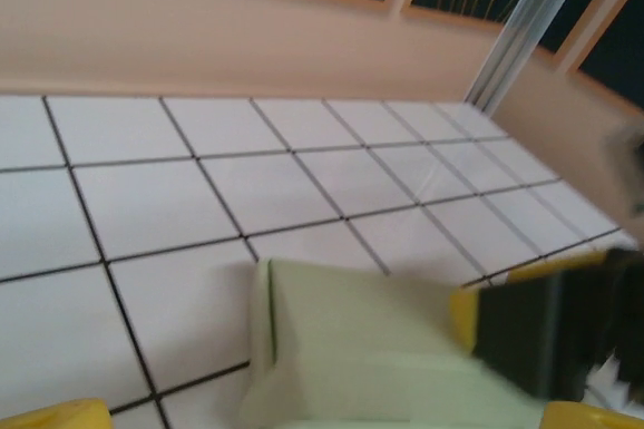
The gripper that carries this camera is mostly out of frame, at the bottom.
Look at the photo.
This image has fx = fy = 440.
the box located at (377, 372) L/R of the fingertips - Right
